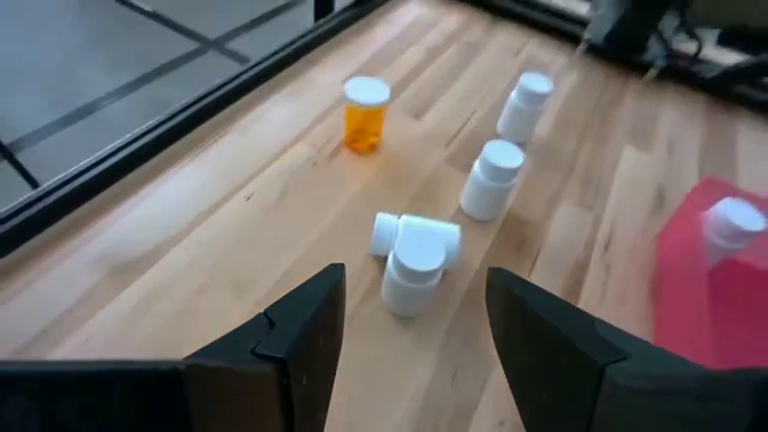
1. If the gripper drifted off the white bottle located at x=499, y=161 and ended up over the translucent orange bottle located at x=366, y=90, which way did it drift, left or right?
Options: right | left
left
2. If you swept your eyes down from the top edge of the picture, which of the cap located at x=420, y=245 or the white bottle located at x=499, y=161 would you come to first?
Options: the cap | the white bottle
the white bottle
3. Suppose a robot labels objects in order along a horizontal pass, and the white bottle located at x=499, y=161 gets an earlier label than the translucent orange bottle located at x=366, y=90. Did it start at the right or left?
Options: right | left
right
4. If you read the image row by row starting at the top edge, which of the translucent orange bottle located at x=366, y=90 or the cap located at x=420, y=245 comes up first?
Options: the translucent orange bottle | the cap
the translucent orange bottle
